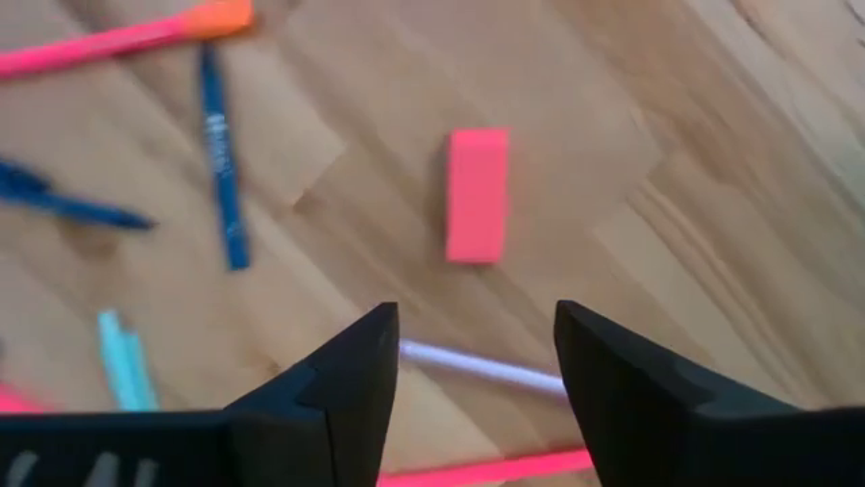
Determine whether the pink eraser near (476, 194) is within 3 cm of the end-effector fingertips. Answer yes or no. no
